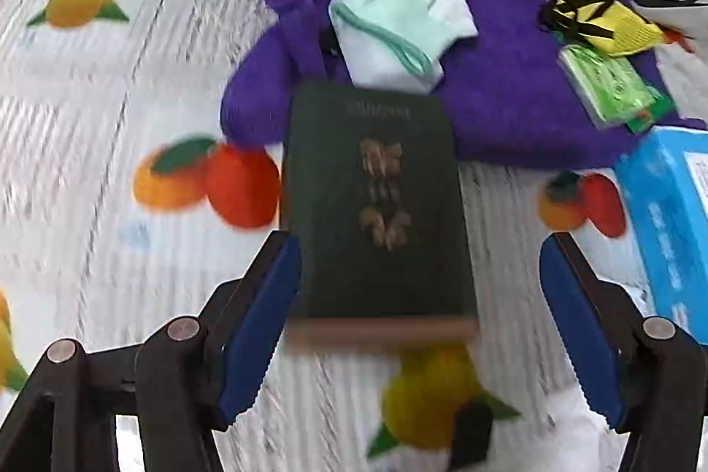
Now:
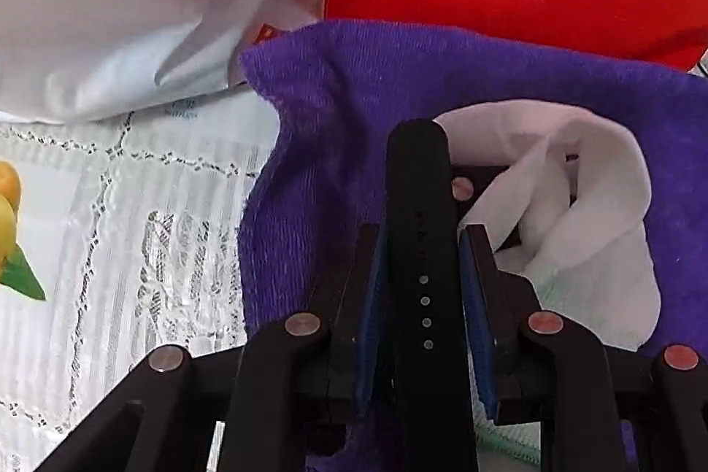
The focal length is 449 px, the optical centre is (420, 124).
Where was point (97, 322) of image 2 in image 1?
[161, 32]
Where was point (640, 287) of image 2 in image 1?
[457, 9]
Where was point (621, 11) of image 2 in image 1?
out of view
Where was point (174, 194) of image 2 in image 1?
out of view
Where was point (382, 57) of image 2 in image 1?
out of view
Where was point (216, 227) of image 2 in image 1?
out of view
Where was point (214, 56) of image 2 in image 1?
out of view
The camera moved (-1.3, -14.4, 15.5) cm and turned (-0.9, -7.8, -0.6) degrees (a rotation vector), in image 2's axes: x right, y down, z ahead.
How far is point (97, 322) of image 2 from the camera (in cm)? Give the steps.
Same point in image 1: (161, 32)
Lens distortion: too large to triangulate
Depth by eye ≈ 12.5 cm
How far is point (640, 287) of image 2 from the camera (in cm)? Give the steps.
Same point in image 1: (457, 9)
Lens distortion: too large to triangulate
Depth by eye ≈ 14.1 cm
